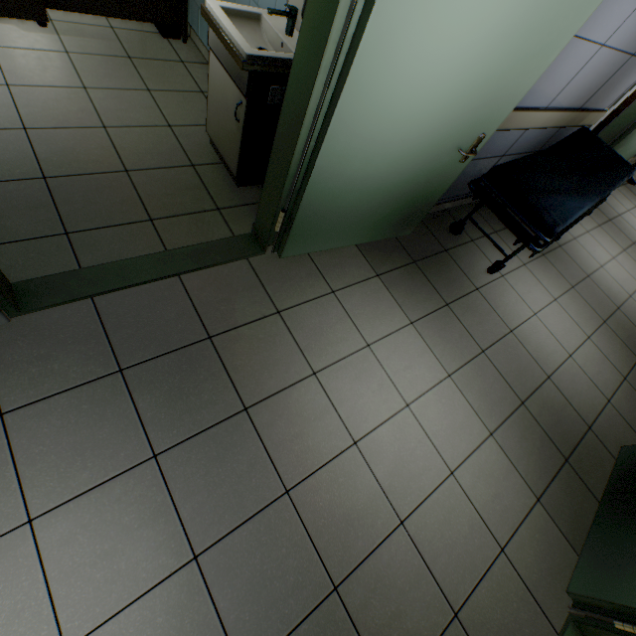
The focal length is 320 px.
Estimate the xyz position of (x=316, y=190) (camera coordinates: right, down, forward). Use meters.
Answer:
(-0.01, -0.78, 1.95)

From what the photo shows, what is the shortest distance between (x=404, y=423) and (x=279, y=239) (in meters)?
1.57

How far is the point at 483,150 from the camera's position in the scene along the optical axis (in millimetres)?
2955

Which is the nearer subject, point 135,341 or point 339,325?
point 135,341

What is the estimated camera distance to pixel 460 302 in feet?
9.70

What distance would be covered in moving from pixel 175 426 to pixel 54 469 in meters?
0.52

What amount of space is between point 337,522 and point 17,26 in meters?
4.64

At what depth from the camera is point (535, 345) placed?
3.02 m

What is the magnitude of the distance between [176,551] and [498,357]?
2.68m

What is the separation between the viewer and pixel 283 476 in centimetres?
175

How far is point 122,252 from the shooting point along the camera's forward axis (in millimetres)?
2068

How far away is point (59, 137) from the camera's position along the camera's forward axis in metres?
2.34

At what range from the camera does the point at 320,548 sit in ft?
5.41

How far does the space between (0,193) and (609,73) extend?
504 cm

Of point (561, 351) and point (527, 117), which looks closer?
point (527, 117)

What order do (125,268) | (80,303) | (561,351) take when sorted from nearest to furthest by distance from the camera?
(80,303), (125,268), (561,351)

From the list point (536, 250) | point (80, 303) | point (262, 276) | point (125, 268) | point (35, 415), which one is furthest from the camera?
point (536, 250)

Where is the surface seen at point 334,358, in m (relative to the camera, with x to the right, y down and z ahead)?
(0.11, 0.28, 2.22)

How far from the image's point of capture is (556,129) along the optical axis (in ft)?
11.3

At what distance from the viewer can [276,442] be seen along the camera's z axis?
183 centimetres

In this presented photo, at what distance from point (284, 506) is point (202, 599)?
1.65 ft

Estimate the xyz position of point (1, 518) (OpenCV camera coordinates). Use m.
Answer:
(-1.32, 0.83, 1.32)

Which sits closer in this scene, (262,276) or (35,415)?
(35,415)
